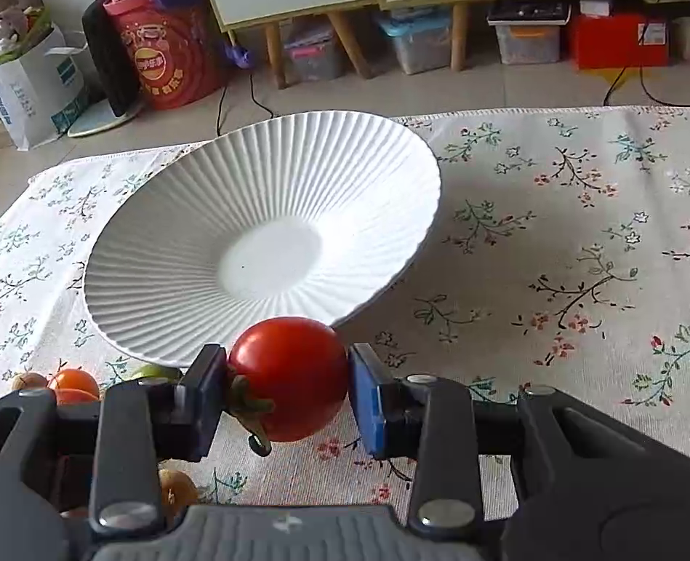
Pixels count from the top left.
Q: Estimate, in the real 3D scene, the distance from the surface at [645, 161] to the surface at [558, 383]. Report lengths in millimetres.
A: 177 mm
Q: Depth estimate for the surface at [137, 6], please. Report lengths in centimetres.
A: 116.1 cm
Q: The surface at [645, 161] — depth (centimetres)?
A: 30.6 cm
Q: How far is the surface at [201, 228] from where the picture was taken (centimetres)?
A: 33.3 cm
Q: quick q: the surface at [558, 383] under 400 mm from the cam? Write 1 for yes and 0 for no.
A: 1
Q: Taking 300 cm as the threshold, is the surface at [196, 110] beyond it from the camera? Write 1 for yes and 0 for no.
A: 0
